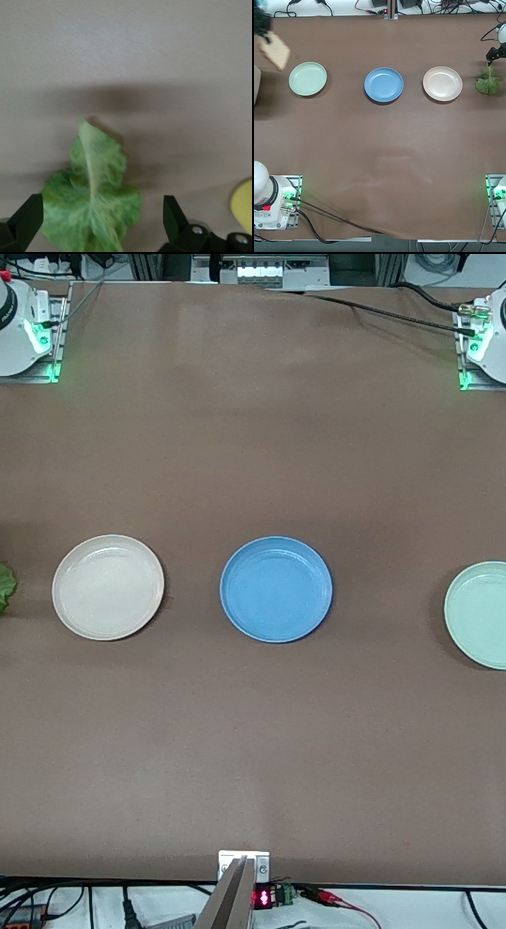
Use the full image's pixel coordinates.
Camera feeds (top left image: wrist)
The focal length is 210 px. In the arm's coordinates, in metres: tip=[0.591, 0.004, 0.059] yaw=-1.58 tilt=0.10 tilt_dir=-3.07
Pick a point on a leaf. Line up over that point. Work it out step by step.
Leaf: at (92, 207)
Going straight down, the gripper lands at: (107, 174)
Error right in the picture: about -0.018 m
Error up in the picture: about -0.039 m
Picture right, in the arm's axes = (cos(yaw), sin(yaw)) = (cos(-1.58), sin(-1.58)) = (-0.009, -1.000)
Picture up, in the arm's axes = (-sin(yaw), cos(yaw)) = (1.000, -0.009)
Move = error right * picture right + error up * picture up = -0.018 * (-0.009, -1.000) + (-0.039) * (1.000, -0.009) = (-0.039, 0.018) m
Target = tip + move = (0.591, 0.004) + (-0.039, 0.018) = (0.552, 0.022) m
Distance to move = sqrt((-0.039)^2 + 0.018^2) = 0.043 m
Lined up before moving (within 0.02 m)? 0.043 >= 0.02, so no
